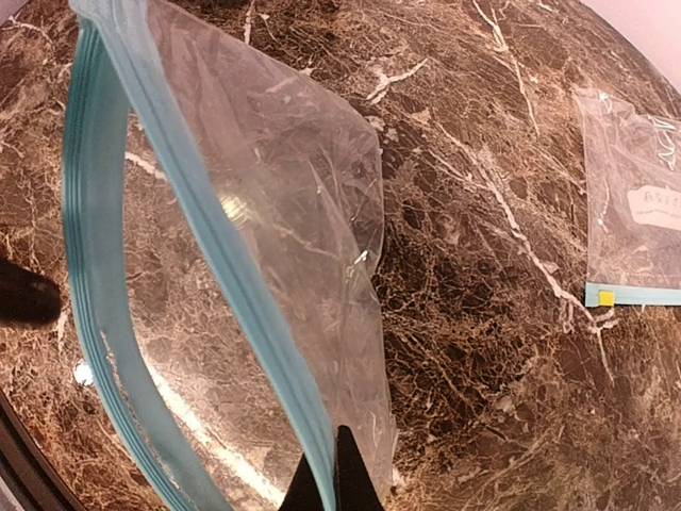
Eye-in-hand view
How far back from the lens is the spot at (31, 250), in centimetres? The camera is 20.6 cm from the spot at (31, 250).
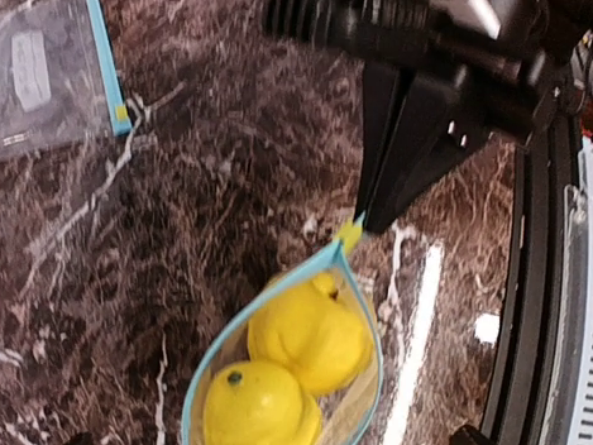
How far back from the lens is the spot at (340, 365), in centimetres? The camera is 21.5 cm from the spot at (340, 365).
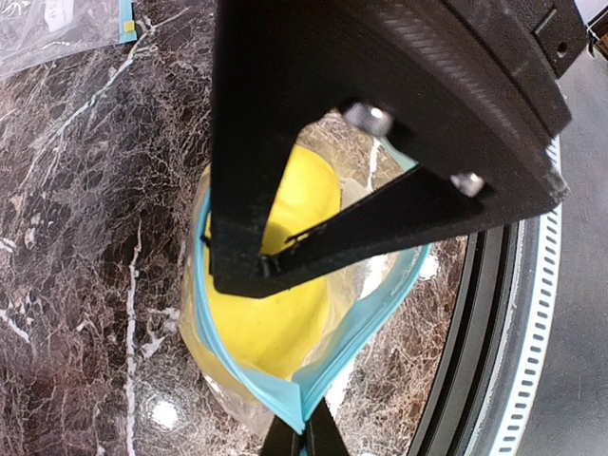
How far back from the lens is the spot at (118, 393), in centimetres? The camera is 18.1 cm from the spot at (118, 393).
